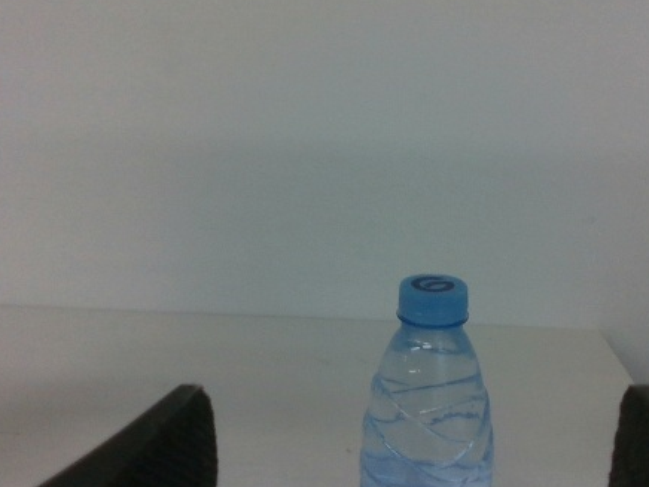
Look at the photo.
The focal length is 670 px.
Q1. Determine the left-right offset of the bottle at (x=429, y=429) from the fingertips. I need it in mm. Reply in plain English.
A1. Best guess: 15 millimeters right.

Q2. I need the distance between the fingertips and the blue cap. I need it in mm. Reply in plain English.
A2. It measures 180 millimeters.

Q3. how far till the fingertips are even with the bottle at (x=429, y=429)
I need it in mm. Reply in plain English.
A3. Close to 152 millimeters.

